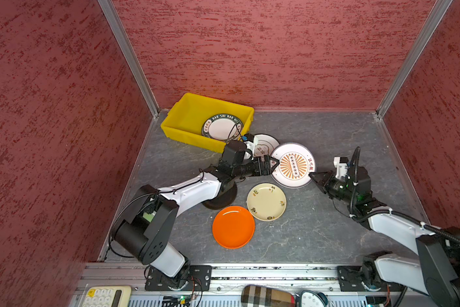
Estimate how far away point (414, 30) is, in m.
0.961
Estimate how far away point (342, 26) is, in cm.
93.5
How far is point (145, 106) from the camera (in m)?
1.204
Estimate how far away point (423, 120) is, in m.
0.978
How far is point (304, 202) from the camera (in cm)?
92.9
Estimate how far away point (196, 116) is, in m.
1.187
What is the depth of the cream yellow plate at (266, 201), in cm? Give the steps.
Endpoints: (246, 201), (286, 201)
Physical size ≈ 15.5 cm
Size in the image = 286 − 246 = 40 px
Focal length ≈ 240 px
Depth = focal length × physical size ÷ size in the image = 240 × 15.5 ÷ 40 = 93.0 cm
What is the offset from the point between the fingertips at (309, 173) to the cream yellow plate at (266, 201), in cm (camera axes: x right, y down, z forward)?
-15.9, 11.5, 3.6
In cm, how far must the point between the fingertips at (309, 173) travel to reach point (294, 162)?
7.1
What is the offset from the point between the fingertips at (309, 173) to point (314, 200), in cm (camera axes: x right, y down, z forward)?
3.0, 11.4, 5.1
